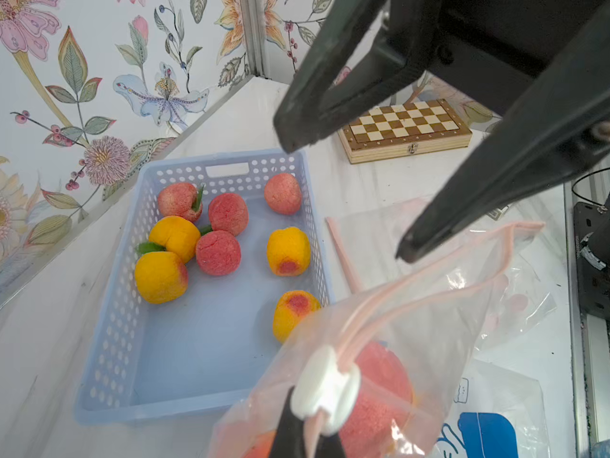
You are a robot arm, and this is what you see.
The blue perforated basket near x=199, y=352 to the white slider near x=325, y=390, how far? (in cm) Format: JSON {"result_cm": 36.1}
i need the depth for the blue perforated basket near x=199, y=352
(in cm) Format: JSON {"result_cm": 39.4}
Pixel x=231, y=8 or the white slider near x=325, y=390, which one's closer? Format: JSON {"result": "white slider near x=325, y=390"}
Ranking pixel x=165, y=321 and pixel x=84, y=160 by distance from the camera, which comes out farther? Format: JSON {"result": "pixel x=84, y=160"}
